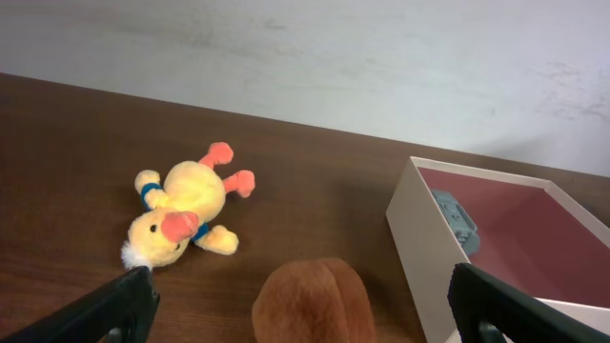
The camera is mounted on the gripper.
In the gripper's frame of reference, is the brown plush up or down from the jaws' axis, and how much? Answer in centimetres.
Down 8.4 centimetres.
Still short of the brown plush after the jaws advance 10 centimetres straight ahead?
No.
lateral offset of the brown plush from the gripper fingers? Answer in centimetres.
Right 0.4 centimetres.
